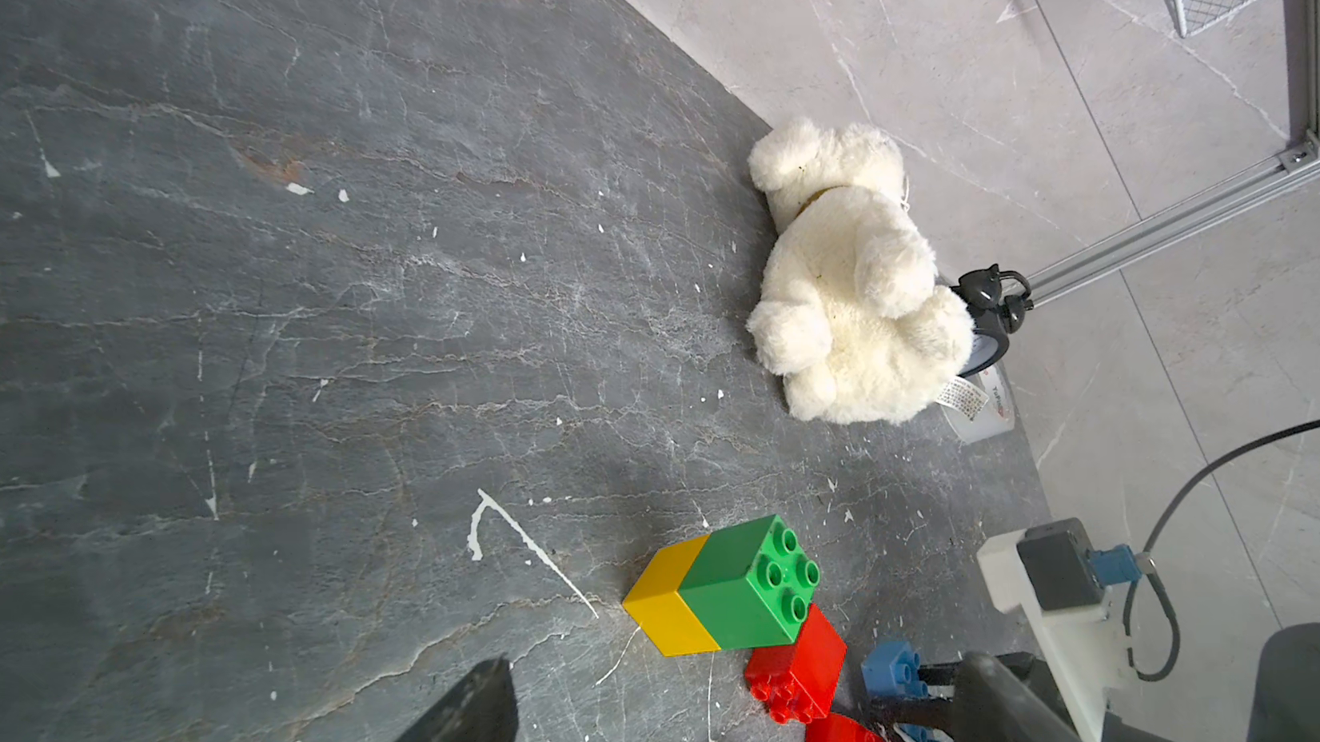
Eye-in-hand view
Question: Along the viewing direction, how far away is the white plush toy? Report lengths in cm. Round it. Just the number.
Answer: 36

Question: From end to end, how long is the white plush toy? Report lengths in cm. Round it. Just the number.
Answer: 23

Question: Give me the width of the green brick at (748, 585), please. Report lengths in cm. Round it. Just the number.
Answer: 5

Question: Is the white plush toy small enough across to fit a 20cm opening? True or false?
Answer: true

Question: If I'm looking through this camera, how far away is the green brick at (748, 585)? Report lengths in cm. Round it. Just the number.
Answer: 19

